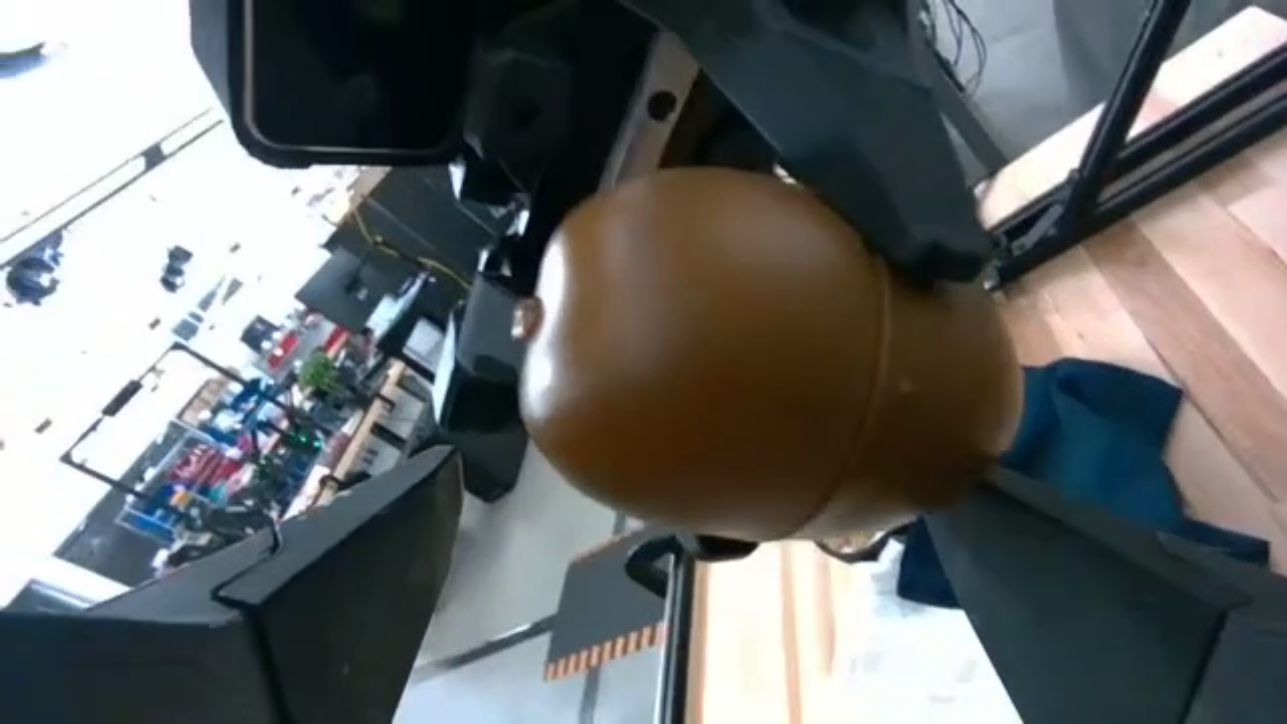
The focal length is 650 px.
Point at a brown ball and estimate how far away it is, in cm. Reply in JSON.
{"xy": [771, 395], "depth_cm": 6.7}
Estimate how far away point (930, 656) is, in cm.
48.1
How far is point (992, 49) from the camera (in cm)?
250.1
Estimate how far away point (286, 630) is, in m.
0.06
